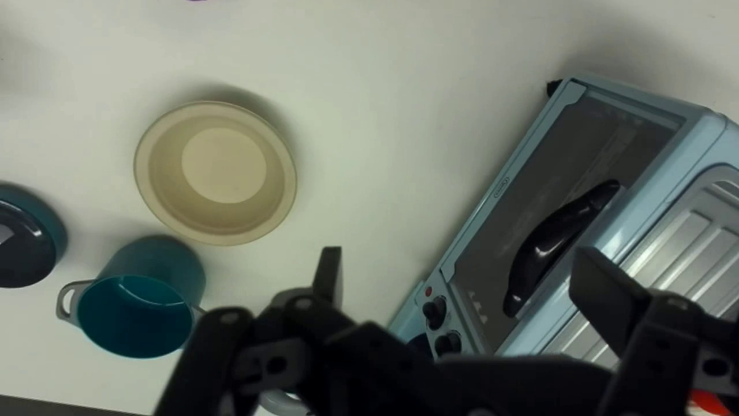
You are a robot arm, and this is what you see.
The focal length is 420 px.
1. checking depth order, the curved black handle or the oven nearer the camera?
The curved black handle.
2. Tell me how wide the curved black handle is. Measure in cm.
Around 2.9 centimeters.
3. Tell me the actual length of the curved black handle. Measure in cm.
Around 11.2 centimeters.
